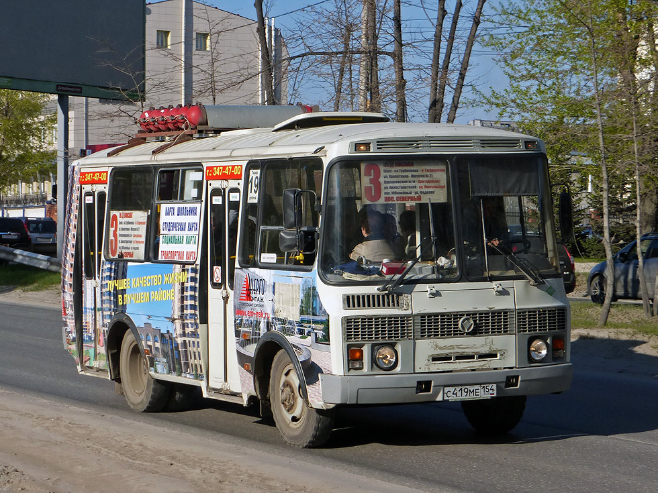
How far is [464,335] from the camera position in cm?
748

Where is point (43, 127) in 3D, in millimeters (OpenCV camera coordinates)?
(-13747, -5732, 47766)

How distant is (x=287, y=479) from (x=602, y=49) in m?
12.4

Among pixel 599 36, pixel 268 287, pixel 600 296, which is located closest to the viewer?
pixel 268 287

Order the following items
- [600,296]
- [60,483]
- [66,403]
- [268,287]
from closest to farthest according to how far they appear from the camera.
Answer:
[60,483] → [268,287] → [66,403] → [600,296]

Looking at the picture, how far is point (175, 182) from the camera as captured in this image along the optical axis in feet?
31.3

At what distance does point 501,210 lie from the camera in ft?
25.6

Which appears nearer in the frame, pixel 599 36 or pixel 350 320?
pixel 350 320

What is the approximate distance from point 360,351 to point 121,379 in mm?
4018

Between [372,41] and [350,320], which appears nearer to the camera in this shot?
[350,320]

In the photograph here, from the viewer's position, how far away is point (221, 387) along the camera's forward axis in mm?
8911

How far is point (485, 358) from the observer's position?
755 centimetres

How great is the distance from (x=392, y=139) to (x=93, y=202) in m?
4.49

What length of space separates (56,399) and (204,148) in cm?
332

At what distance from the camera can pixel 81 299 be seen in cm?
1102

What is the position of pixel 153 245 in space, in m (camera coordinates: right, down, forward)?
(-1.73, -0.01, 9.76)

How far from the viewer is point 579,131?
1772 centimetres

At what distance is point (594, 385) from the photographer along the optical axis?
38.0ft

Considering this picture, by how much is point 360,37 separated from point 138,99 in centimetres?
861

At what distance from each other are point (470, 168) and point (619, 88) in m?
9.77

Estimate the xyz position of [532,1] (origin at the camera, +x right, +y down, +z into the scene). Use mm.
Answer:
(4718, -5690, 22969)

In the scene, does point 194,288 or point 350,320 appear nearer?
point 350,320

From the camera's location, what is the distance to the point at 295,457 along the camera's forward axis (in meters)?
7.57
